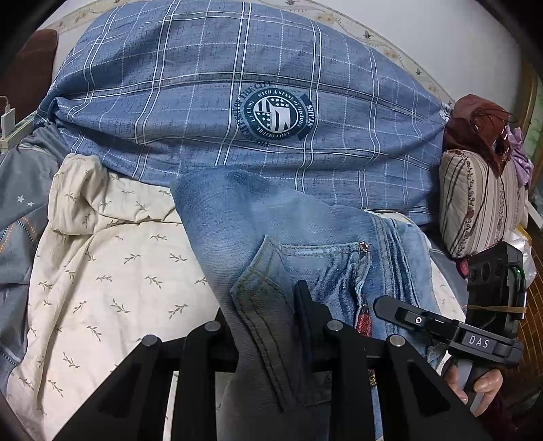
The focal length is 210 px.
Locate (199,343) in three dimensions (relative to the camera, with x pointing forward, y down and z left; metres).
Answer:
(0.067, 0.041, 0.027)

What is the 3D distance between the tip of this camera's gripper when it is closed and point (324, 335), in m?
0.059

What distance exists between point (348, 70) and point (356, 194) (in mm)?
293

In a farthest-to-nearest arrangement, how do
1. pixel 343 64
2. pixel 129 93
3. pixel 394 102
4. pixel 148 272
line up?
1. pixel 394 102
2. pixel 343 64
3. pixel 129 93
4. pixel 148 272

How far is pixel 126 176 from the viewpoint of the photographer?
31.1cm

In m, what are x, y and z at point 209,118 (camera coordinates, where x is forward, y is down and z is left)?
(0.302, -0.192, 0.103)

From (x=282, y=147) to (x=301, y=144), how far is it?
0.041 meters

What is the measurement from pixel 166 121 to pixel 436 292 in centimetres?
61.3

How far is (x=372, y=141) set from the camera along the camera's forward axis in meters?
0.395

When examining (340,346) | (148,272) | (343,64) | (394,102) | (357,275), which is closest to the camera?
(340,346)

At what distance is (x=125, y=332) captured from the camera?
0.543 feet

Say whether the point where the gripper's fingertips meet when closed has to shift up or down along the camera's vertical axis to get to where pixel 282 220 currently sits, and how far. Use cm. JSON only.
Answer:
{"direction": "up", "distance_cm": 4.4}

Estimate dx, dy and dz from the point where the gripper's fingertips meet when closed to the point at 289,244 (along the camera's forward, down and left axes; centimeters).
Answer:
(1.6, -2.6, -1.3)

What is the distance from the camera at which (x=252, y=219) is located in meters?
0.152

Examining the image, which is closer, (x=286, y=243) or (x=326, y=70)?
(x=286, y=243)

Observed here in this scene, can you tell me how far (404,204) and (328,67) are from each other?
0.394m

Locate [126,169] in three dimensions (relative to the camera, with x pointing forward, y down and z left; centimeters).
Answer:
(30.1, -11.7, 26.3)

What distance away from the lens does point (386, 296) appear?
0.472ft

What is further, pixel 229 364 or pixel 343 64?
pixel 343 64

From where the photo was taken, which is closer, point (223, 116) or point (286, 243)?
point (286, 243)

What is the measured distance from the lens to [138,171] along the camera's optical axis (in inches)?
12.32

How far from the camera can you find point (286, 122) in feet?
1.137

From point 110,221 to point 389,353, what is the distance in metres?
0.356

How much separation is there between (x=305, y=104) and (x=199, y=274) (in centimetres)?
36.2

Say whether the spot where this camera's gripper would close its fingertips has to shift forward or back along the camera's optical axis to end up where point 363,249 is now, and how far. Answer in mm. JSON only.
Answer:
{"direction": "forward", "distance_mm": 33}

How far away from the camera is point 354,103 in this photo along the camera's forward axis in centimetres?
37.5

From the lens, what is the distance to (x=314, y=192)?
1.335 ft
